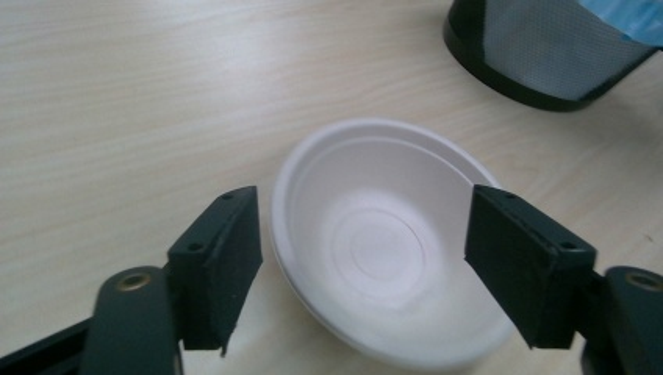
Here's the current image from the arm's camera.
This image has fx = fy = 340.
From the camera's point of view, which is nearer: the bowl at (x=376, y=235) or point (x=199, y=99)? the bowl at (x=376, y=235)
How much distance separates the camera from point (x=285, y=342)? 16.7 centimeters
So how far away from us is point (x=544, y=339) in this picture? 7.3 centimeters
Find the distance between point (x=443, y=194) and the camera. 21.1 centimeters
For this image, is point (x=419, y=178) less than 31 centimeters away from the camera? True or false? true
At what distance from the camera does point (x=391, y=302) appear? 18.7 centimeters
